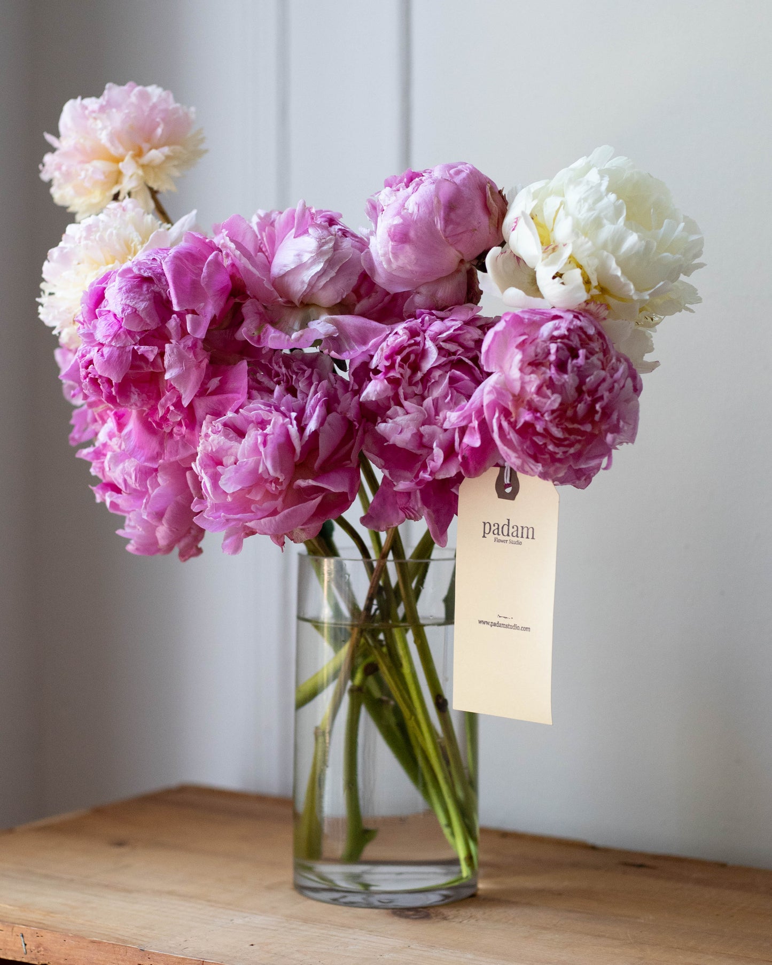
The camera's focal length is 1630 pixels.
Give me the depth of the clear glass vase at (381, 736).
roughly 979 mm
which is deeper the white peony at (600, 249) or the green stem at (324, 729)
the green stem
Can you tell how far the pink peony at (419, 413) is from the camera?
roughly 859 mm
